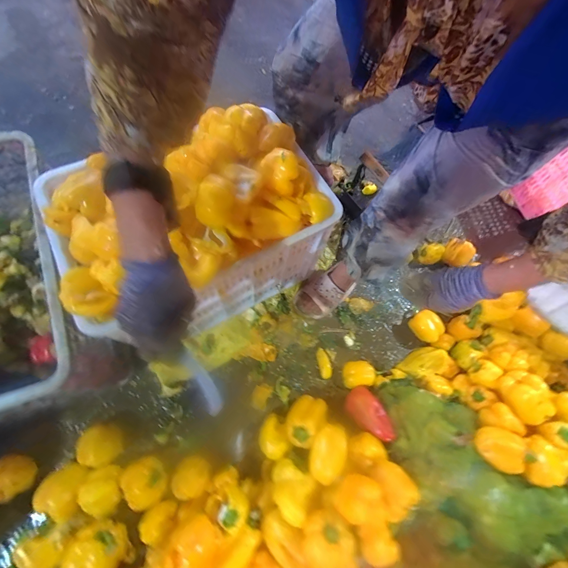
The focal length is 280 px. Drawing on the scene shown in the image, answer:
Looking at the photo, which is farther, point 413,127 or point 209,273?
point 413,127

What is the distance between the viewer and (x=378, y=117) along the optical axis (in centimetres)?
93.8

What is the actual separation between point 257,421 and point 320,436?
179mm

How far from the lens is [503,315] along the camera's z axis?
0.768 m

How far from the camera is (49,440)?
0.684m

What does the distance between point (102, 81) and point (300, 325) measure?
64.2cm

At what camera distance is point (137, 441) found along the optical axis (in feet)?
2.111

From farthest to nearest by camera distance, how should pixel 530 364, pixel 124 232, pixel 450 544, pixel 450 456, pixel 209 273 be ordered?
1. pixel 530 364
2. pixel 450 456
3. pixel 450 544
4. pixel 209 273
5. pixel 124 232

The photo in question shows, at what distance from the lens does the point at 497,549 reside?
1.668 feet

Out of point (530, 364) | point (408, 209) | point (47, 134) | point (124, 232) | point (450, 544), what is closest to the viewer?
point (124, 232)

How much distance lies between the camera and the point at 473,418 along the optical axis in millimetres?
629

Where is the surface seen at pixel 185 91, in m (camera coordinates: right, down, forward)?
(-0.101, -0.197, 0.283)

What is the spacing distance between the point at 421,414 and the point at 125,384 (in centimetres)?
70.8

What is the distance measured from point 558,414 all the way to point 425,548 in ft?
1.314

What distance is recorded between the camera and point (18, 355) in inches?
24.50

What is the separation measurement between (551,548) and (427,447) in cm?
26.7

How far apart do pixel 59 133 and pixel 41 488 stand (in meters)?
0.872

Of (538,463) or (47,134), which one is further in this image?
(47,134)

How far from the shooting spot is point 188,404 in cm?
67.2

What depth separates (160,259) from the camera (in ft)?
0.908

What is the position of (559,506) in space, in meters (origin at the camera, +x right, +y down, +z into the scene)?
(0.559, 0.452, 0.561)

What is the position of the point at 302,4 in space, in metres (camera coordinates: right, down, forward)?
(0.079, -1.201, 1.183)
